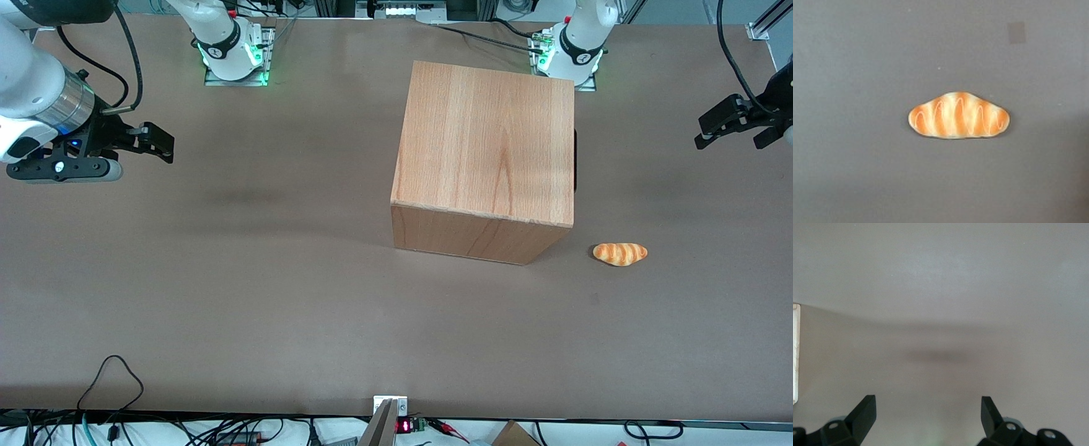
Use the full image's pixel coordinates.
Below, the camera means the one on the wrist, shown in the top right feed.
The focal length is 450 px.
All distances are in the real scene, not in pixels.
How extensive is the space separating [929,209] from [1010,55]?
246 mm

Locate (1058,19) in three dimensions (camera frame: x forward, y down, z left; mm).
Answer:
(611, -128, -163)

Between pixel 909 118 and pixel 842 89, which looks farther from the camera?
pixel 842 89

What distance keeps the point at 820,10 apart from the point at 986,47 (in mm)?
238

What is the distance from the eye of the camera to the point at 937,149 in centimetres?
64.1

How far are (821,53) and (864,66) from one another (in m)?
0.062

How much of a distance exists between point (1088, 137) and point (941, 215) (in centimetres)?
23.8

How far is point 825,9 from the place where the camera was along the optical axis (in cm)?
66.3

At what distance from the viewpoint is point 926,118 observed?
0.609m

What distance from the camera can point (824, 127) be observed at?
66.7cm

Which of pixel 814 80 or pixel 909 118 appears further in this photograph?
pixel 814 80

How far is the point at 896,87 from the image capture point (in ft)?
2.130

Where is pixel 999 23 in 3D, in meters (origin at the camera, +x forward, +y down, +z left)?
(0.625, -0.121, -0.083)

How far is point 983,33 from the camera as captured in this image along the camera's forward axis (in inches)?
24.74

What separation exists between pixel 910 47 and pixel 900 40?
0.060ft

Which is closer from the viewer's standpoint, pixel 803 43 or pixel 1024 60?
pixel 1024 60

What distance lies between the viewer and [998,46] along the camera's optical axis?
625 mm

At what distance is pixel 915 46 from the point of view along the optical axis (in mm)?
644

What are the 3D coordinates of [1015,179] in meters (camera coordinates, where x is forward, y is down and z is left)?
(0.623, 0.096, -0.106)

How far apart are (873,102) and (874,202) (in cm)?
14.3

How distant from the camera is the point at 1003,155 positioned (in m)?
0.626
